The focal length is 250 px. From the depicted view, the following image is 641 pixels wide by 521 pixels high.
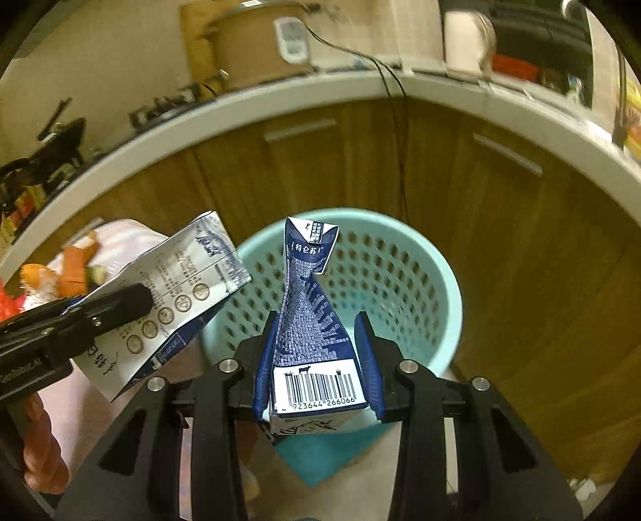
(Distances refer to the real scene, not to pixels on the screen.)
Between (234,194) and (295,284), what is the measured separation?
0.39 m

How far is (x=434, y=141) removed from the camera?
42.5 cm

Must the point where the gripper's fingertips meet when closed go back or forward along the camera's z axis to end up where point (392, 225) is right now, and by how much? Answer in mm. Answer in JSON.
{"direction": "forward", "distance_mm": 170}

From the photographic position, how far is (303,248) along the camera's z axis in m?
0.15

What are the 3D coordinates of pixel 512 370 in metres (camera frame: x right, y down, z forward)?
(0.456, 0.259, 0.405)

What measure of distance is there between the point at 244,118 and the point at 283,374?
40.8 centimetres

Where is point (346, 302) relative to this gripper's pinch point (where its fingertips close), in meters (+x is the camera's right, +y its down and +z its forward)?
(0.047, 0.038, 0.309)

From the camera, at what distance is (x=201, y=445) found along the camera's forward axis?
0.144 feet

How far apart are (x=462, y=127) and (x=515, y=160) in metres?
0.12

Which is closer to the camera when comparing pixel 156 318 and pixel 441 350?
pixel 156 318

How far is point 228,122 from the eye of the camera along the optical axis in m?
0.35

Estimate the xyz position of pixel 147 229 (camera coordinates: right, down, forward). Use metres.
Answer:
(-0.261, -0.048, 0.306)

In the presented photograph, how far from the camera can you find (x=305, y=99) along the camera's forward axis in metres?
0.37

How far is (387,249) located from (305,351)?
25.3cm

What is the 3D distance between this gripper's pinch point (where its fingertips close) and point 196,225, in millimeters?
92

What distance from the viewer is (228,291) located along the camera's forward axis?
5.46 inches

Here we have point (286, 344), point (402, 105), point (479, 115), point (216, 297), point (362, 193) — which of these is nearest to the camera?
point (286, 344)

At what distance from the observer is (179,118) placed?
32.3 cm

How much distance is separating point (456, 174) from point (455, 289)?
0.31m

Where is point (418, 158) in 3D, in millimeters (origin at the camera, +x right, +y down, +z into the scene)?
(222, -231, 490)

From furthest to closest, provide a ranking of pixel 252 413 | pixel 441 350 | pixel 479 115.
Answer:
pixel 479 115, pixel 441 350, pixel 252 413

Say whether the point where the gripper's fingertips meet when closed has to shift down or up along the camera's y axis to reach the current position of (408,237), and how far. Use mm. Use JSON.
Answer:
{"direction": "up", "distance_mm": 66}

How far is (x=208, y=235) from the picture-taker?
0.13m

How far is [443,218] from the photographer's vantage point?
1.665 feet

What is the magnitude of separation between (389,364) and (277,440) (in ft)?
1.30

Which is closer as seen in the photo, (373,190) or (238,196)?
(238,196)

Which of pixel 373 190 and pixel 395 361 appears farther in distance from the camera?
pixel 373 190
